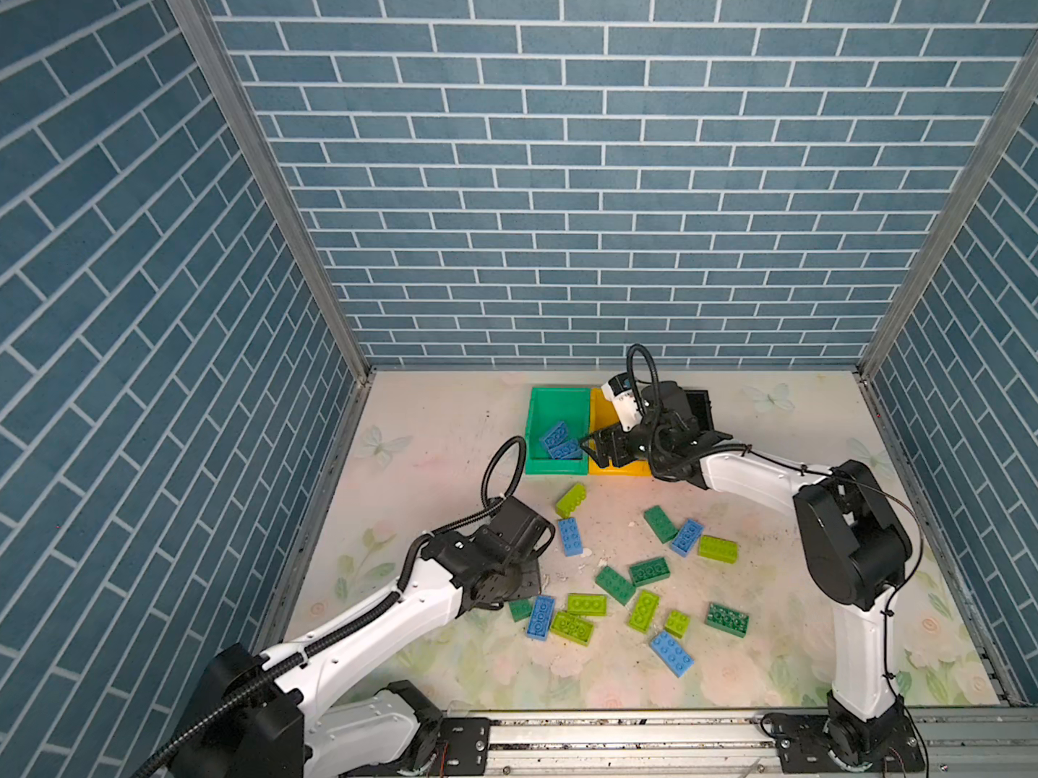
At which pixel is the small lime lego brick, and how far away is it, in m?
(678, 623), 0.853 m
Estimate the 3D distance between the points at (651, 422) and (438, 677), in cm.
50.9
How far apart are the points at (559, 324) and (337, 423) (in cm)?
54.2
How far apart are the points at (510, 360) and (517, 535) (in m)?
0.682
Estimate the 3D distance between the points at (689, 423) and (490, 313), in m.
0.572
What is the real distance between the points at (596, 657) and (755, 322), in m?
0.764
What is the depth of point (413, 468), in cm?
106.6
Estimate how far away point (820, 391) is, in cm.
121.8
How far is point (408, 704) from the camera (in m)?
0.653
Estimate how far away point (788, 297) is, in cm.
112.6
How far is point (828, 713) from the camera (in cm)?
69.8
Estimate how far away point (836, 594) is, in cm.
55.7
